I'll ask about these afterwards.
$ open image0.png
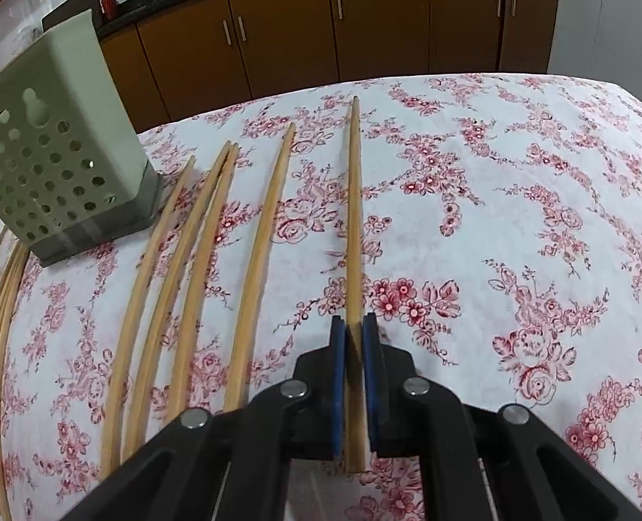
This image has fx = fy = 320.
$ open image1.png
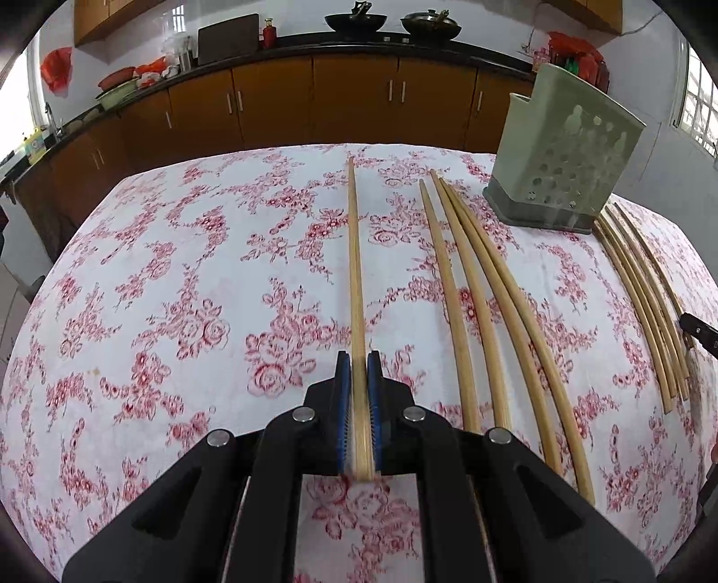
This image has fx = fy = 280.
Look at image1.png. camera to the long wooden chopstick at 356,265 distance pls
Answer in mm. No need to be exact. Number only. 169
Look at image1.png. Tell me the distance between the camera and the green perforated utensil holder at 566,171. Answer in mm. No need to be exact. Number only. 163
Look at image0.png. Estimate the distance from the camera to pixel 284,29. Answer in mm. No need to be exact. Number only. 1007
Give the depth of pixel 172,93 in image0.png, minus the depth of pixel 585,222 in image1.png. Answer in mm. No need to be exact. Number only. 913
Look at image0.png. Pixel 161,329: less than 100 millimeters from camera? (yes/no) no
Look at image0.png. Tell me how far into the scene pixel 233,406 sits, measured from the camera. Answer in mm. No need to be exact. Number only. 117
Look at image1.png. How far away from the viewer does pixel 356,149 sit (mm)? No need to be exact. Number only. 282
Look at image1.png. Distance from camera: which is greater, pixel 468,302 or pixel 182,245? pixel 182,245
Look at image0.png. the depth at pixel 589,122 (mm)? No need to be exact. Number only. 209
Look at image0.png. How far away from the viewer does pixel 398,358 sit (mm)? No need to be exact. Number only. 96
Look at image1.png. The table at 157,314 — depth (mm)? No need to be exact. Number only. 143
